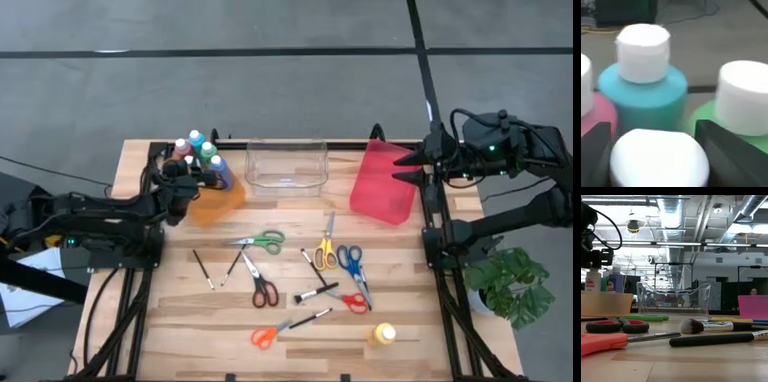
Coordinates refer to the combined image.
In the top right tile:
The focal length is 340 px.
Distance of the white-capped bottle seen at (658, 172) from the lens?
Somewhere near 0.3 feet.
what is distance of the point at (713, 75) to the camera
Around 6.9 feet.
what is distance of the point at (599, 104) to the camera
Close to 0.5 feet.
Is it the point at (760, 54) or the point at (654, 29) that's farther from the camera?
I think the point at (760, 54).
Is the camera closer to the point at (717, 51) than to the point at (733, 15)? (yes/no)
Yes
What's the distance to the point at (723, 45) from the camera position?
About 8.0 feet.
